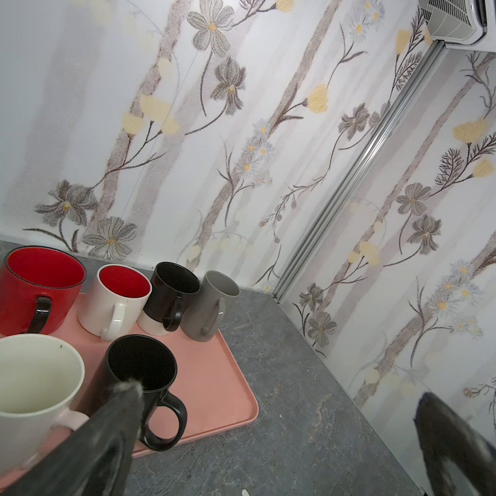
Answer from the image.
[request] How far are the gripper fingertips from the black mug near <170, 304>?
[reply] 42.7 cm.
[request] How far laterally do the gripper fingers have to travel to be aligned with the white mug near <126, 300>?
[reply] Left: 22.4 cm.
[request] Distance the end effector must still advance to draw even with the white mug near <126, 300>?
[reply] 27.8 cm.
